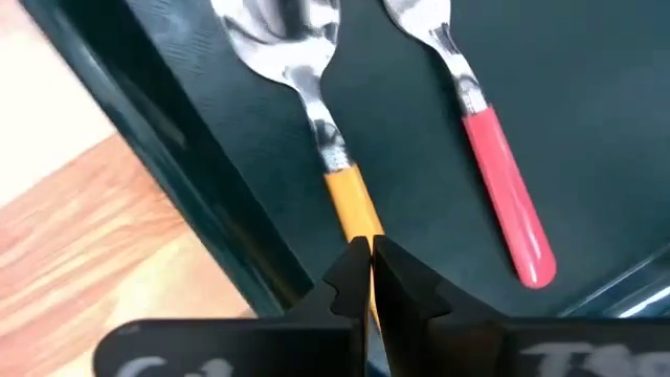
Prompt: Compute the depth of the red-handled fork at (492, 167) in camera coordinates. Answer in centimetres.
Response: 14.3 cm

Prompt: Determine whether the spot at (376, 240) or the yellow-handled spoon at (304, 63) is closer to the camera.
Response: the spot at (376, 240)

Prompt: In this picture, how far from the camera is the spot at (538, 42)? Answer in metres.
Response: 0.146 m

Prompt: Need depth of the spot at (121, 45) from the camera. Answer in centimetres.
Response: 11.3 cm

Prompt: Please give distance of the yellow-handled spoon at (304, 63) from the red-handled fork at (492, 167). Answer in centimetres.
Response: 8.8 cm

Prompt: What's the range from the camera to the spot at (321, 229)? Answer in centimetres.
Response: 14.6 cm

